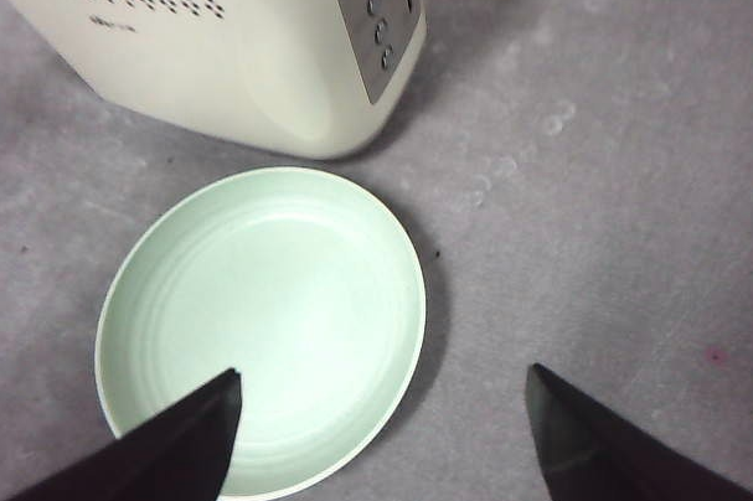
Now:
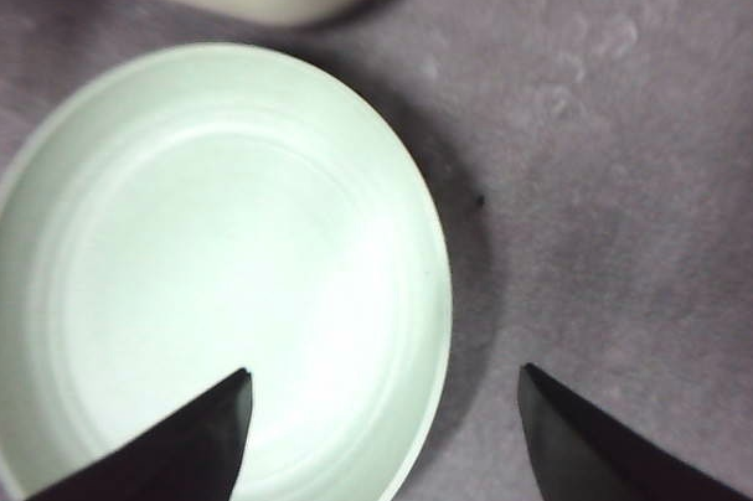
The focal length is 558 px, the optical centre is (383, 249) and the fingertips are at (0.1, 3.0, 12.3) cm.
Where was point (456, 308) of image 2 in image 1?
[427, 311]
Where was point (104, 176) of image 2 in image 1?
[196, 249]
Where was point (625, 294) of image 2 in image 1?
[523, 299]
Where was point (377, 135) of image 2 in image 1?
[378, 212]
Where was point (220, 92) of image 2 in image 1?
[278, 194]
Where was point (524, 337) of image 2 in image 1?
[467, 328]
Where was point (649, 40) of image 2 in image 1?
[524, 167]
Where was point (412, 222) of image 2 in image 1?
[399, 261]
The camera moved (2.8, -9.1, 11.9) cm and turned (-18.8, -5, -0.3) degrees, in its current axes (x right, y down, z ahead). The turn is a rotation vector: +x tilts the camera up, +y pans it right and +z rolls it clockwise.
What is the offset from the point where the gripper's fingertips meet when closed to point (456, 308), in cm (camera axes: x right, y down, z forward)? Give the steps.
Same point in image 1: (427, 311)
Lens distortion: small
With the camera's turn undone = (427, 311) rotated by (18.8, 5, 0.3) degrees = (478, 126)
Parallax in y = 126 - 308 = -182 px
Pixels from centre = 126 - 249 = -123 px
Depth = (focal length * move down - pixels from centre * move ahead) / parallax = (558 * (-9.1) - (-123) * 11.9) / (-182) = (-5077.8 - (-1463.7)) / (-182) = -3614.1 / (-182) = 19.9 cm
Right of the camera = (x - centre x) * depth / focal length = (456 - 383) * 19.9 / 558 = 2.6 cm
Down from the camera = (y - centre y) * depth / focal length = (308 - 249) * 19.9 / 558 = 2.1 cm
Offset = (right, down, depth) - fingertips = (2.6, 2.1, 19.9) - (0.1, 3.0, 12.3) = (2.5, -0.9, 7.6) cm
If I closed now, would that point be between the fingertips? no
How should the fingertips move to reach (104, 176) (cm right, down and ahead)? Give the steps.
Same point in image 1: (196, 249)
Lens distortion: small
With the camera's turn undone = (196, 249) rotated by (18.8, 5, 0.3) degrees = (241, 61)
Parallax in x = 241 - 104 = 137 px
Pixels from centre = 241 - 383 = -142 px
Depth = (focal length * move right - pixels from centre * move ahead) / parallax = (558 * 2.8 - (-142) * 11.9) / 137 = (1562.4 - (-1689.8)) / 137 = 3252.2 / 137 = 23.7 cm
Right of the camera: about -11.7 cm
Down from the camera: about -3.1 cm
Offset = (right, down, depth) - fingertips = (-11.7, -3.1, 23.7) - (0.1, 3.0, 12.3) = (-11.8, -6.1, 11.4) cm
If I closed now, would that point be between the fingertips? no
